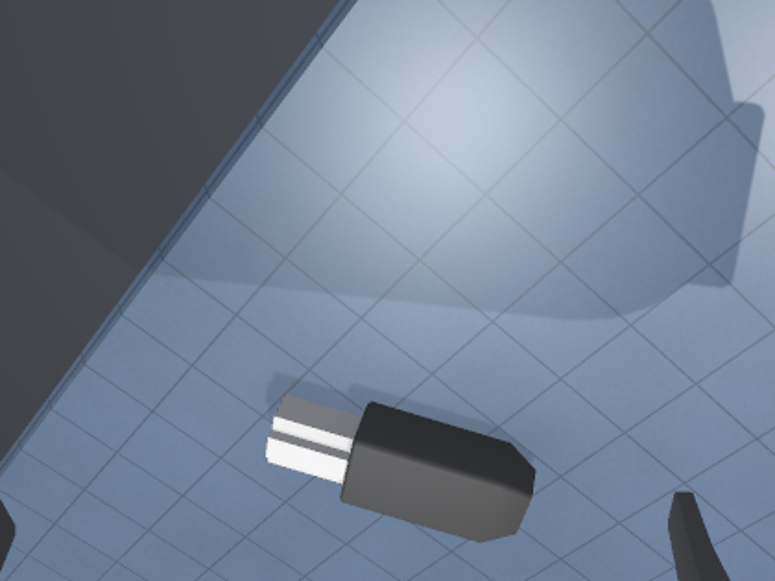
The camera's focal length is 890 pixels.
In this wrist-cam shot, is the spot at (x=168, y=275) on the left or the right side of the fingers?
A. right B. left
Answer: B
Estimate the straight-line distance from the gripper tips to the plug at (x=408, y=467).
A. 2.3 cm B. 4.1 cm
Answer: B
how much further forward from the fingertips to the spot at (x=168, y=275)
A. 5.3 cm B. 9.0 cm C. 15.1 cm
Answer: A
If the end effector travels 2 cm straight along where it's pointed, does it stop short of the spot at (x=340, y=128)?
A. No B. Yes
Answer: B
